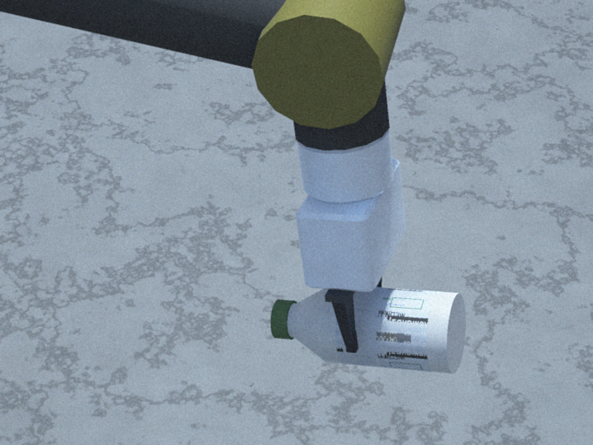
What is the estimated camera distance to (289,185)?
1512 mm

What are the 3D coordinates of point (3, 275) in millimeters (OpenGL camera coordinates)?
(-284, -51, -1389)

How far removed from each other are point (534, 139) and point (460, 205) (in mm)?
154

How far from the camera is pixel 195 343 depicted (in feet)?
4.349

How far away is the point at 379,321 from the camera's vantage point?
3.433 ft

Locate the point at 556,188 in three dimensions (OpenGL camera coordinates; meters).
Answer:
(0.276, 0.036, -1.524)

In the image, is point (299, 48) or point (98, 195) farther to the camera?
point (98, 195)

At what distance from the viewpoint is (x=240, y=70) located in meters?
1.678

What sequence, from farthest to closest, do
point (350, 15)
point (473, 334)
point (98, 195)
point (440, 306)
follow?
1. point (98, 195)
2. point (473, 334)
3. point (440, 306)
4. point (350, 15)

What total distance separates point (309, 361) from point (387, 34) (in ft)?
1.482

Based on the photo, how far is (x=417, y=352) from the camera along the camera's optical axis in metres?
1.039

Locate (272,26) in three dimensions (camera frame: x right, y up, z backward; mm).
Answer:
(-15, 126, -919)

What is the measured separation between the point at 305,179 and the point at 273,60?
0.347 ft

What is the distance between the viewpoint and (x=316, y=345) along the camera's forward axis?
106.9cm

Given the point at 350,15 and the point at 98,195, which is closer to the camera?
the point at 350,15

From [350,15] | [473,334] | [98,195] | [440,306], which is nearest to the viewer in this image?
[350,15]

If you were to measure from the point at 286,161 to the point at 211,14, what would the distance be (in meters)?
0.616

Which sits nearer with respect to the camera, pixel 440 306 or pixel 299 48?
pixel 299 48

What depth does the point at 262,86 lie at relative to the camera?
94.8cm

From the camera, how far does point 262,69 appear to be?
94.0 cm

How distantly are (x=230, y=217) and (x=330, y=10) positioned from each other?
579 mm

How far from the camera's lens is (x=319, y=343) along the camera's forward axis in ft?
3.492

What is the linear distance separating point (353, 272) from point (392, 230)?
0.057 m
